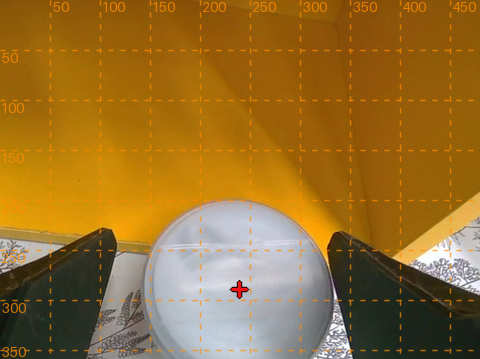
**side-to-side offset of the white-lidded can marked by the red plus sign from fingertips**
Right 0.008 m

